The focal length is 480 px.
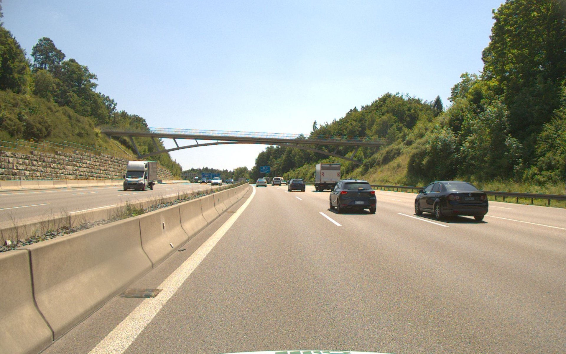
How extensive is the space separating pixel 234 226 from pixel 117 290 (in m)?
8.76

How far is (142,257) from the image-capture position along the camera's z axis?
7589mm

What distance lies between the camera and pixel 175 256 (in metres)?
9.14

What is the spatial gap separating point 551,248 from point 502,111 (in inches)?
1746

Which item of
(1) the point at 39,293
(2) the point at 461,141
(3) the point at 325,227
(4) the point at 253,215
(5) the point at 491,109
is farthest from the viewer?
(2) the point at 461,141

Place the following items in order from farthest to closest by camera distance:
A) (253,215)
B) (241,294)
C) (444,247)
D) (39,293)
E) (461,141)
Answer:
1. (461,141)
2. (253,215)
3. (444,247)
4. (241,294)
5. (39,293)

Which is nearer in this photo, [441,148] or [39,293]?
[39,293]

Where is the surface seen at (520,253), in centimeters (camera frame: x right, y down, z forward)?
(483, 156, 987)

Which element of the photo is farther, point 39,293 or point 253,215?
point 253,215

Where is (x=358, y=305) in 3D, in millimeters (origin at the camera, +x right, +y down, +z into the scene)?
(846, 1491, 5687)

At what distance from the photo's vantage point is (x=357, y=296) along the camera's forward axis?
626 centimetres

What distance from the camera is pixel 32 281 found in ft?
14.1

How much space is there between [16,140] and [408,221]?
55.4 metres

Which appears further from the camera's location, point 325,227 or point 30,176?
point 30,176

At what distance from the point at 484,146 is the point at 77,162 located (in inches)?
2179

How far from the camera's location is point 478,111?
63.4 metres

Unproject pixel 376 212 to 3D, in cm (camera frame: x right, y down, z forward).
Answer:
(383, 159, 2064)

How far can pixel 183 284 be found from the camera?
22.2 ft

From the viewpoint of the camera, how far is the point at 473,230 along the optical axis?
14226 millimetres

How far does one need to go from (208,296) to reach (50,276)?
201cm

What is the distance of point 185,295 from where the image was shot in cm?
611

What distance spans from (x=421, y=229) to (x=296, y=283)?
841cm

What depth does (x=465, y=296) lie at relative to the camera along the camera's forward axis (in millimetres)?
6238
